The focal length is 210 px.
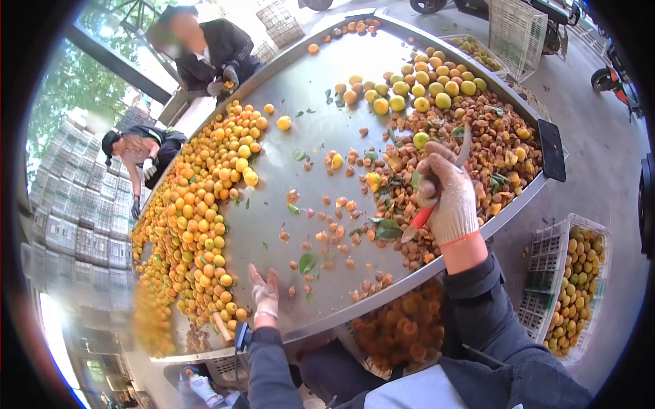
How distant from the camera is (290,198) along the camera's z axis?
0.57 metres

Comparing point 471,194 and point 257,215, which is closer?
point 471,194

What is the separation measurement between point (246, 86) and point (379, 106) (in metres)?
0.73

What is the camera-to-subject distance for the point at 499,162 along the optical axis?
35.1cm

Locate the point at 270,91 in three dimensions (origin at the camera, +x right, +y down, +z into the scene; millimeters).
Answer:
(-324, -560, 873)

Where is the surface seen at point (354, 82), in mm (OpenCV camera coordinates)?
(56, -398, 588)

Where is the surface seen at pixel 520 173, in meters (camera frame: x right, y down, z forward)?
(0.411, -0.074, 0.331)

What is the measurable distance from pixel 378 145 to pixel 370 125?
74 mm

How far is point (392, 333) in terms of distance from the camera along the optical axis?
543 mm

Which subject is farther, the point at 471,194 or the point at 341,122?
the point at 341,122

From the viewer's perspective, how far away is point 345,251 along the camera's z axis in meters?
0.48

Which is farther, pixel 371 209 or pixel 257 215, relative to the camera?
pixel 257 215

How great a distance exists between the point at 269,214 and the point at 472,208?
51.7 centimetres

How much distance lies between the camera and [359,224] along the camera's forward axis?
48.5 centimetres

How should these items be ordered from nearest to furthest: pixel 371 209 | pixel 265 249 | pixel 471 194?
1. pixel 471 194
2. pixel 371 209
3. pixel 265 249

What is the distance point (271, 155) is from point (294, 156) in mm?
101

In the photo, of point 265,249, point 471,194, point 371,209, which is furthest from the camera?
point 265,249

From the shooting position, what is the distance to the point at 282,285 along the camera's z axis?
1.683 ft

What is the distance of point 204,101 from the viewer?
2.04 metres

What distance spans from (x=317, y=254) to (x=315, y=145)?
0.32 m

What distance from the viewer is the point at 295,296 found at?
49.3 centimetres

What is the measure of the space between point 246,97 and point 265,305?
94.0 cm

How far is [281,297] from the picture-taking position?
503mm
